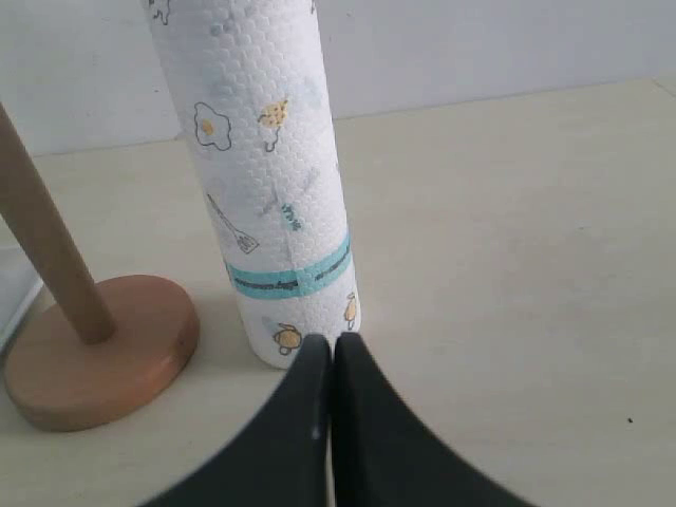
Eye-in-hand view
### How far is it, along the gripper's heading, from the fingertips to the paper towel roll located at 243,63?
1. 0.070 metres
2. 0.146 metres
2.

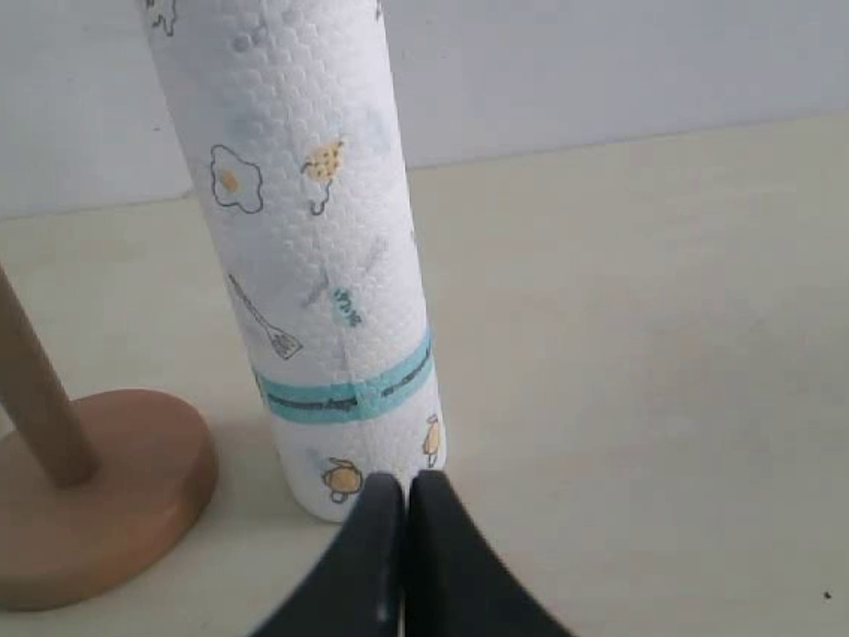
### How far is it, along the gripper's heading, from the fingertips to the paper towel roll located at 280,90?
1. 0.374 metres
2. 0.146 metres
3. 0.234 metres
2.

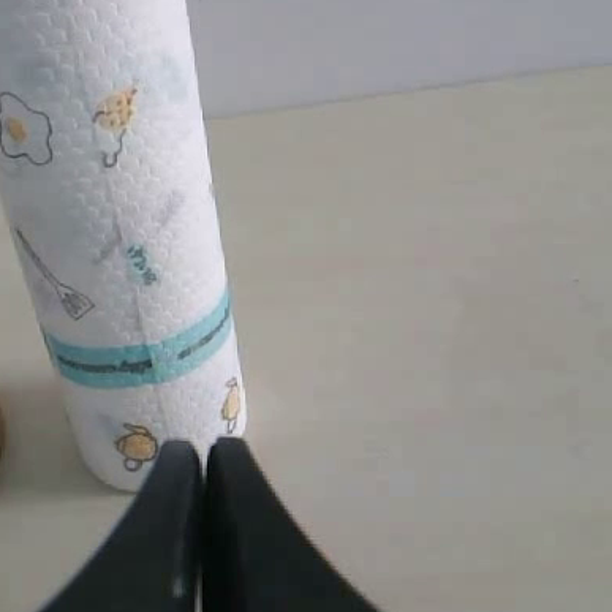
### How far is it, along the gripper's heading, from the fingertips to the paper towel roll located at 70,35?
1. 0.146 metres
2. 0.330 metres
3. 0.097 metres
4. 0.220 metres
1.

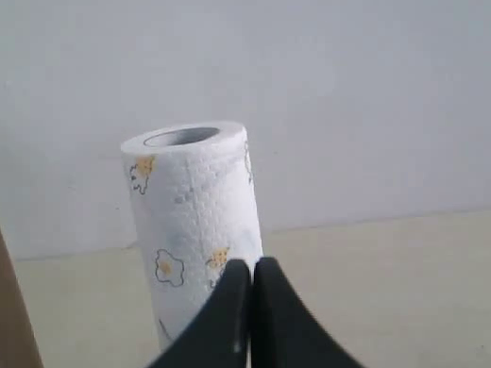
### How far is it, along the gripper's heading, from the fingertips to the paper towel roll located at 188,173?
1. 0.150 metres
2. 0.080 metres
1.

